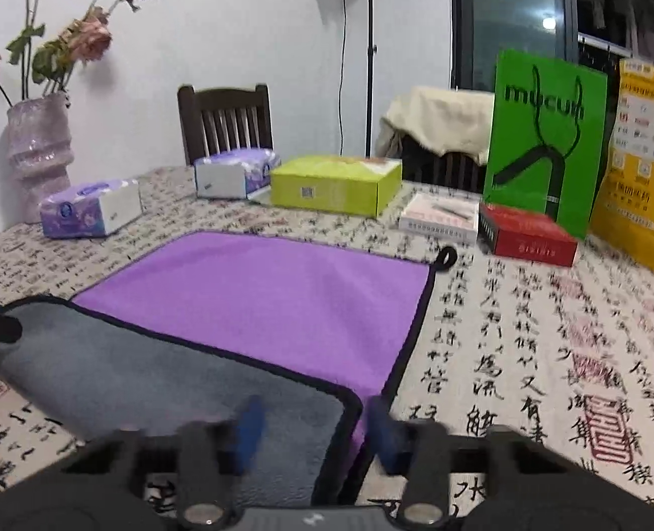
Looking through the camera, the point at (x=167, y=167) is about 97.9 cm away.
In this photo, of the point at (x=45, y=390) and the point at (x=418, y=268), the more distant one is the point at (x=418, y=268).
The point at (x=579, y=391) appears at a camera distance of 20.1 cm.
As far as I can tell, the point at (x=290, y=188) is 52.8 cm from the camera.
The vector from the point at (x=290, y=188) to the point at (x=167, y=167) has a length of 63.0 cm.
